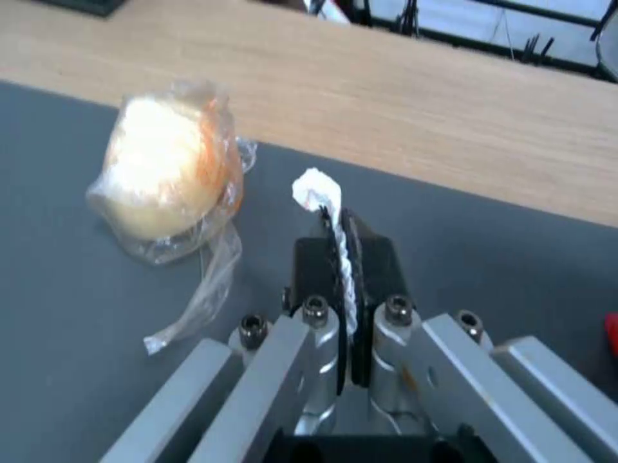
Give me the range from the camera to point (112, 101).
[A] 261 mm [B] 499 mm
[A] 261 mm
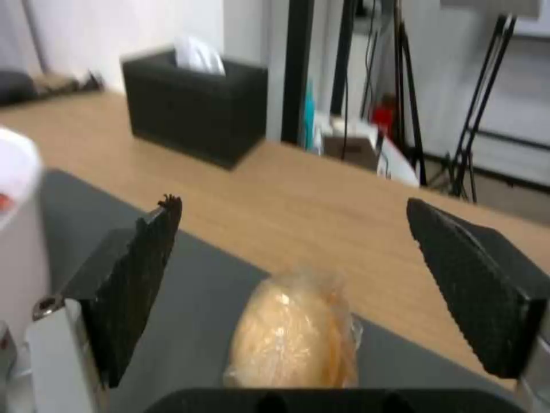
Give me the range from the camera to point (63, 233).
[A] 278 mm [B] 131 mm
[A] 278 mm
